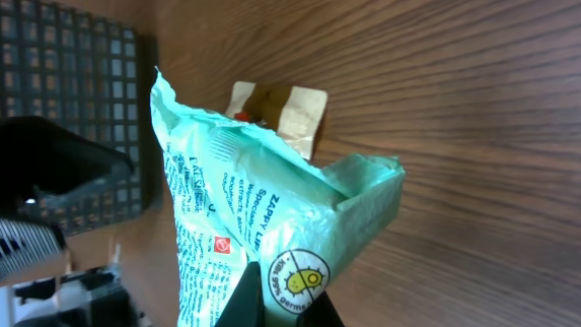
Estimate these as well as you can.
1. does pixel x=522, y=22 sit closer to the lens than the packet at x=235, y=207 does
nope
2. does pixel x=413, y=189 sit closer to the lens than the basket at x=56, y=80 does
yep
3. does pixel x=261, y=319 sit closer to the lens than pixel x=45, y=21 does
yep
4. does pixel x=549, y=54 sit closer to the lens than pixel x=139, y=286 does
yep
